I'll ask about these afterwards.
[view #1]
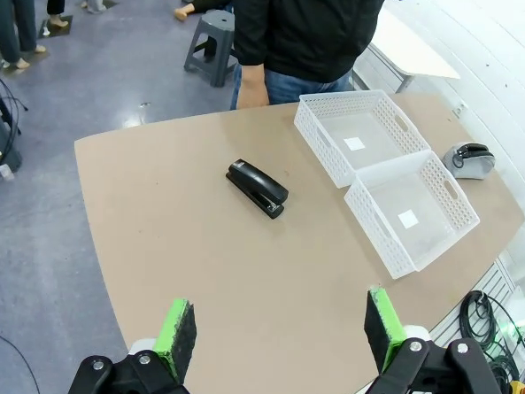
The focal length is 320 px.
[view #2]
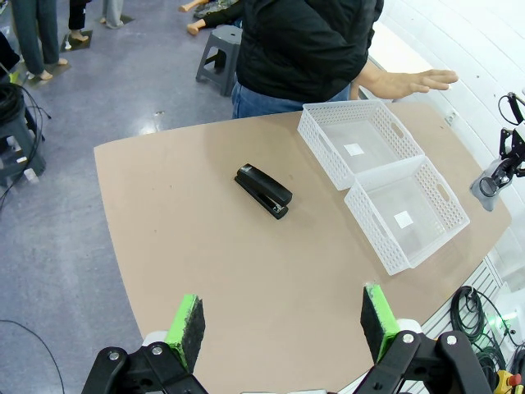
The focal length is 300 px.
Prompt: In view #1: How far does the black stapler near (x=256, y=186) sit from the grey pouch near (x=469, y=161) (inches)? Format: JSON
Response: {"value_in": 25.4}

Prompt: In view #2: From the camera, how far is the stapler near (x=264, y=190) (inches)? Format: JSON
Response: {"value_in": 21.1}

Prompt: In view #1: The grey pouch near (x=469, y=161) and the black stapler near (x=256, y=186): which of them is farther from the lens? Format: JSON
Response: {"value": "grey pouch"}

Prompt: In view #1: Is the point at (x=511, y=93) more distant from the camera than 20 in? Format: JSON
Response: {"value": true}

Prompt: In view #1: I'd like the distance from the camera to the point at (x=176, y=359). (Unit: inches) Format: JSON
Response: {"value_in": 4.3}

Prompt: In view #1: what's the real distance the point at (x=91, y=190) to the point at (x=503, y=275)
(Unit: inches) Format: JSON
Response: {"value_in": 47.4}

